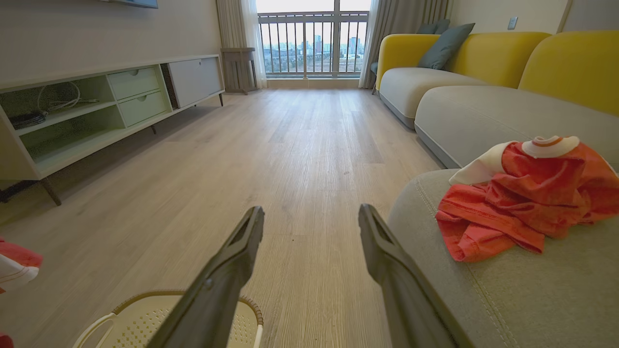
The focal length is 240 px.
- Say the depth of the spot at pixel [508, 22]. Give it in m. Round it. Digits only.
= 2.0
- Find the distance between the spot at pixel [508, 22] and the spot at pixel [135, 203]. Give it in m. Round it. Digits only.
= 3.1
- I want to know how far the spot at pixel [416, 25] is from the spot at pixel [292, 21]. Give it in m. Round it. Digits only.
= 1.8
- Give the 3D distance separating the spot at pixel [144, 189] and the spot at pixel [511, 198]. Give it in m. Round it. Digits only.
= 1.4
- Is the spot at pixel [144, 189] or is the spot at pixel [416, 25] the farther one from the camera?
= spot at pixel [416, 25]
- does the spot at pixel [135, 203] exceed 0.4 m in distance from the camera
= yes
